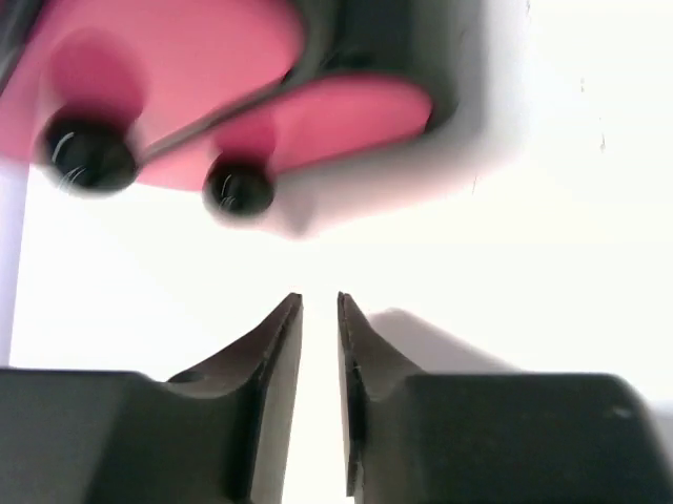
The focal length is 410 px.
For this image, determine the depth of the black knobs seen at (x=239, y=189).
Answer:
The z-distance from the camera to the black knobs seen at (x=239, y=189) is 17.8 centimetres.
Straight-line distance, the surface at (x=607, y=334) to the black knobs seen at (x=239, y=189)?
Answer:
The real-world distance between the surface at (x=607, y=334) and the black knobs seen at (x=239, y=189) is approximately 14.4 centimetres.
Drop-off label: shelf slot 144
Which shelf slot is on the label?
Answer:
The label says shelf slot 144.
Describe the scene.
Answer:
Two dark gripper jaws point up from the bottom edge over a bright white surface. At the upper left is a blurry pink object with dark edging and two round, shiny black knobs. A few small dark marks show on the white surface at the upper right.
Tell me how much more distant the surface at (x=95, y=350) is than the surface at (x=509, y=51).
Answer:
From the viewpoint, the surface at (x=95, y=350) is farther than the surface at (x=509, y=51) by approximately 25.0 centimetres.
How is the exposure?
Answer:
The image is very bright, with the white surface looking overexposed.
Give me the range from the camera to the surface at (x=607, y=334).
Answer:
The distance from the camera to the surface at (x=607, y=334) is 11.6 centimetres.
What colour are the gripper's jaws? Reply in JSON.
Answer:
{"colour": "dark grey"}
